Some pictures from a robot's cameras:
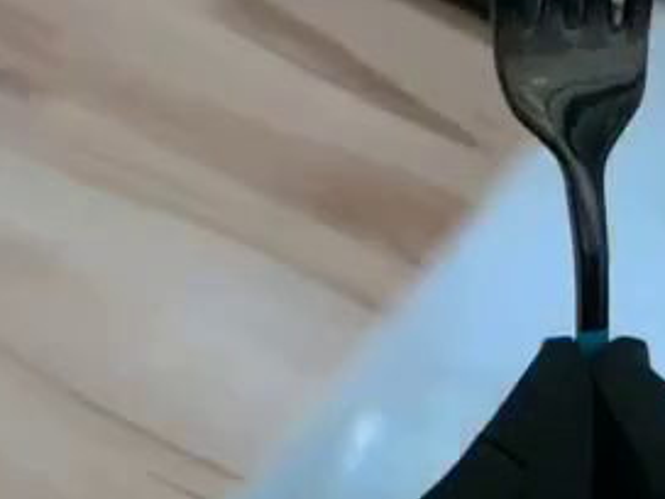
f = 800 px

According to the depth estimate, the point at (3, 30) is 277 mm from the camera.
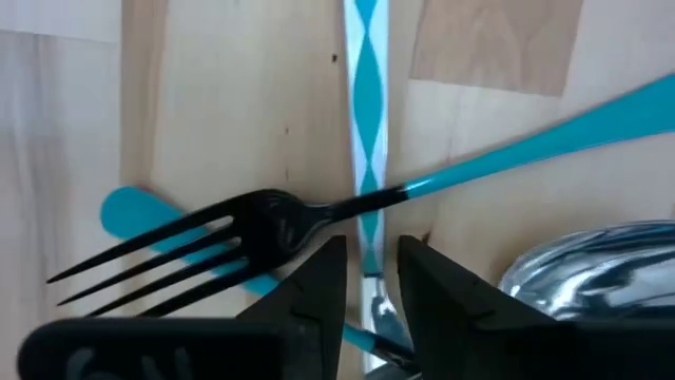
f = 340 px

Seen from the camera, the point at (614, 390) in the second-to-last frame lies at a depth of 83 mm.
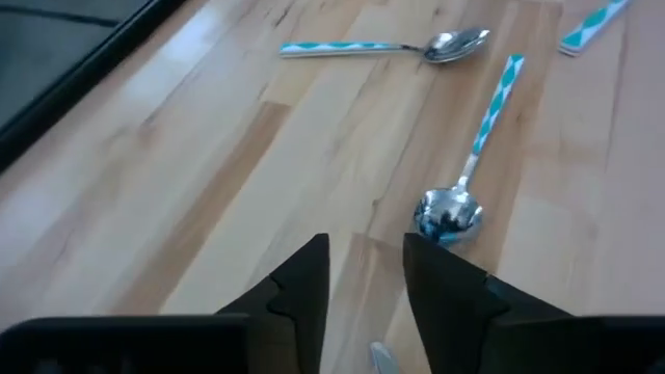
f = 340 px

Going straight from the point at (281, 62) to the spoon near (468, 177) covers 200 mm.
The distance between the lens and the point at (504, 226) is 196 mm.
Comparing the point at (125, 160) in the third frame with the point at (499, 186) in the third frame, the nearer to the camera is the point at (499, 186) in the third frame.
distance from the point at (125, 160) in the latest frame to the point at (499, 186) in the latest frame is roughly 289 mm
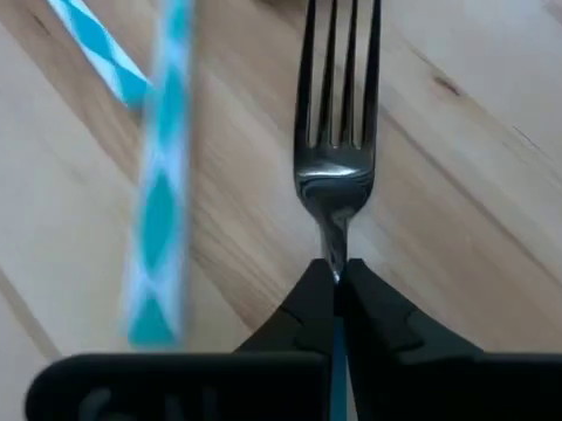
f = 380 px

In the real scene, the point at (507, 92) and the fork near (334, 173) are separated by 69 mm, point to point.
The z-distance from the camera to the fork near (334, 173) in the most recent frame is 116 mm.
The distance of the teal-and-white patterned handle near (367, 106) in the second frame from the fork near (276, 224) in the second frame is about 44 mm.
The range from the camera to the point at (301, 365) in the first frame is 241 mm.
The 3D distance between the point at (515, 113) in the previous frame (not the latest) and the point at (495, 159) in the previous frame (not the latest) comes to 44 mm.
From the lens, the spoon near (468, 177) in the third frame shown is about 216 mm away.
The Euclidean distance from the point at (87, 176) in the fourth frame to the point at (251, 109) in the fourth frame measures 55 mm.
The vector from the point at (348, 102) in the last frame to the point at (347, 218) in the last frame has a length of 39 mm.
